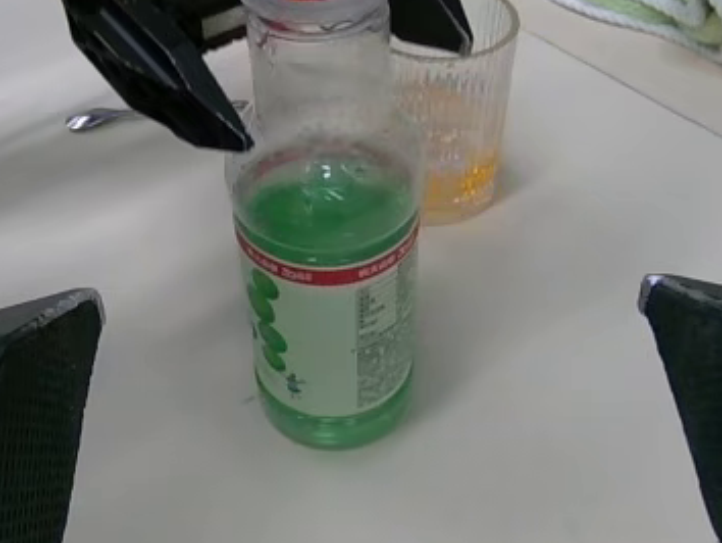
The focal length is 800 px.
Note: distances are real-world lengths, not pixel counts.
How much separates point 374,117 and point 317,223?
0.03 meters

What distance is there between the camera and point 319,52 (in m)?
0.21

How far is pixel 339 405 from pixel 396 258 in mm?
67

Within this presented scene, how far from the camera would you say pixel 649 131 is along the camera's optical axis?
1.458 feet

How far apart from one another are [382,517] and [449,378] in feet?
0.22

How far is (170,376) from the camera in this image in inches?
12.83

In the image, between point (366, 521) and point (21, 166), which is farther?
point (21, 166)

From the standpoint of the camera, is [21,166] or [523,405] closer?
[523,405]

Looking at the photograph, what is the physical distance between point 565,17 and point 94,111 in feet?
0.99

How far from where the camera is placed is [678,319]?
0.10 m

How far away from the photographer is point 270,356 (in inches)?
11.04

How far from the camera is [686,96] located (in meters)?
0.47

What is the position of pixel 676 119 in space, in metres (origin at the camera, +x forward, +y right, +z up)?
(0.452, 0.172, 0.084)

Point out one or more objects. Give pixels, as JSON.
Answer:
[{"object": "glass", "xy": [457, 96]}]

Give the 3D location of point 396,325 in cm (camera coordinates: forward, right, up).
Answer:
(27.3, 1.2, -1.8)

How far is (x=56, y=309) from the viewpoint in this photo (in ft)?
0.29

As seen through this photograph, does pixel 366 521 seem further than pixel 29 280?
No

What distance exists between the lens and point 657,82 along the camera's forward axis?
18.71 inches
